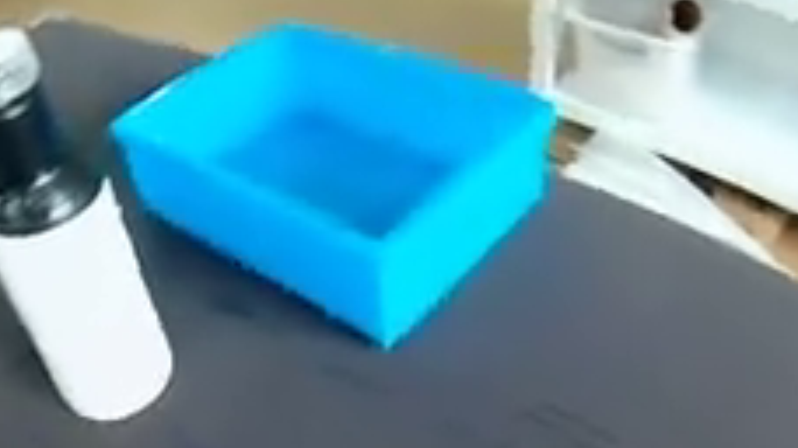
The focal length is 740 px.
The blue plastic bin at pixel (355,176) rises 2.9 in from the tabletop.
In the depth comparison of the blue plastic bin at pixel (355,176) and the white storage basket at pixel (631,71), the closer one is the blue plastic bin.
